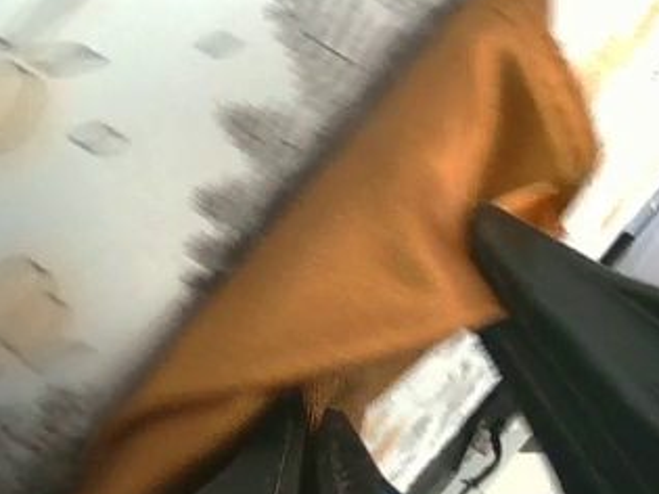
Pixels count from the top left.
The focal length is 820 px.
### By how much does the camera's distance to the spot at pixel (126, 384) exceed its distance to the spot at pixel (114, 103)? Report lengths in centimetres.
It's 3.3 cm deeper.

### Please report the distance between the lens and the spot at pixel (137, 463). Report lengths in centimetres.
About 11.2 cm.

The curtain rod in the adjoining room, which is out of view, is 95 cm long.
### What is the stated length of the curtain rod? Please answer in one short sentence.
The curtain rod is stated to be 95 cm long.

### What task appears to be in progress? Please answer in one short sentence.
A gripper appears to be handling a piece of cloth.

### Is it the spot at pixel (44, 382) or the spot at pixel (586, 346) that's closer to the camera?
the spot at pixel (44, 382)

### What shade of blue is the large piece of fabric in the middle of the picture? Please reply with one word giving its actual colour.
Orange

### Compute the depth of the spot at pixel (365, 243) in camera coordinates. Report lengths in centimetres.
12.3 cm, roughly.

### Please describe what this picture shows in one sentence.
A blurry close-up shows orange-brown fabric beside dark gripper parts, with a pale surface bearing grey and beige leaf-like patterns to the left.

